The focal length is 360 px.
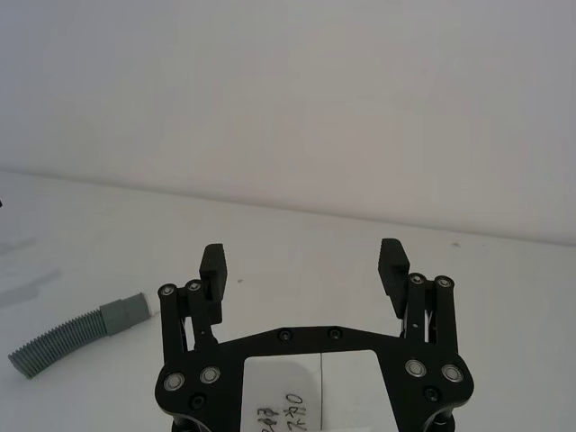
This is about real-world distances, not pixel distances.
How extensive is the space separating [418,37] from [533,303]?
1.010 feet

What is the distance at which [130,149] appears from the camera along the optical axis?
1.669 ft

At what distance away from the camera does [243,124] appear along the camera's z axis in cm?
45.6

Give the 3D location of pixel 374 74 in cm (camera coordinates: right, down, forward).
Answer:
(9.5, -15.8, 39.3)

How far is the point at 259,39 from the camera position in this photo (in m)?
0.393

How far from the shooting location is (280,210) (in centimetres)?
50.5

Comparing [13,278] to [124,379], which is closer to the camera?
[124,379]

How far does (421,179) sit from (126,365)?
15.24 inches

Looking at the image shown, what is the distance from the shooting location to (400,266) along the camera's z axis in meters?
0.155

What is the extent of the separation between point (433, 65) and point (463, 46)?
0.033 metres

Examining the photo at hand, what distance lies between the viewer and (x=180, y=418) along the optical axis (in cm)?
10.2

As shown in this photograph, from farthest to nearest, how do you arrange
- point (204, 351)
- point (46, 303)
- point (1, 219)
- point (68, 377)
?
1. point (1, 219)
2. point (46, 303)
3. point (68, 377)
4. point (204, 351)

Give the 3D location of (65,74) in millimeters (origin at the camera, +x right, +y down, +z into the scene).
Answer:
(-293, -185, 457)

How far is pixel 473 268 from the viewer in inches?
16.51

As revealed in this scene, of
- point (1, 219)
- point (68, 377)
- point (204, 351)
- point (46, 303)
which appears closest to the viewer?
point (204, 351)

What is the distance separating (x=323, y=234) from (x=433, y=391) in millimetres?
359

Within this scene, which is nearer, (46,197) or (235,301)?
(235,301)

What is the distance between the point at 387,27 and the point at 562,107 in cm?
20.9

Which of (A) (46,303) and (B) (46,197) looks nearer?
(A) (46,303)

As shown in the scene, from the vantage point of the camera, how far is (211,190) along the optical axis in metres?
0.524

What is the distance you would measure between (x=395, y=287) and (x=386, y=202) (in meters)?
0.343

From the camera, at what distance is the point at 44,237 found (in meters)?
0.430

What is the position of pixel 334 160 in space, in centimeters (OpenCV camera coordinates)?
(5.8, -7.2, 46.1)
